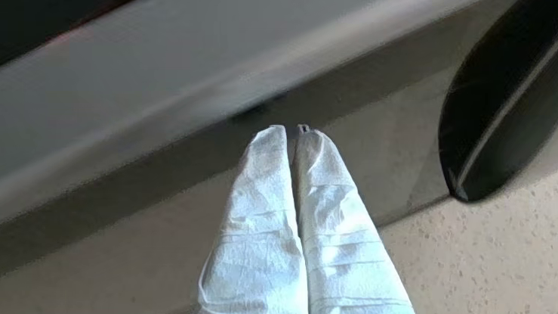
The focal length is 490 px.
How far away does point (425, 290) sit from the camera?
35.4 centimetres

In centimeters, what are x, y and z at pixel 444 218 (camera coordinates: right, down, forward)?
(12.2, 4.5, 37.1)

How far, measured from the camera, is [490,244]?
0.362 m

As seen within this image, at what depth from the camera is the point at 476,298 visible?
0.350m

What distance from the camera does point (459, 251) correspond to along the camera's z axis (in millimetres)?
362

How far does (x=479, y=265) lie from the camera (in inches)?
14.07

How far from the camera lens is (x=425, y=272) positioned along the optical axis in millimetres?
359

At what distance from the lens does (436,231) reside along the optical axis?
0.369 metres

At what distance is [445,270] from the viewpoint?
0.359m

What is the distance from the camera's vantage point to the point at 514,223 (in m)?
0.366

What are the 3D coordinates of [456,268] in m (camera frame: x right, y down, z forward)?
(0.127, 0.080, 0.358)
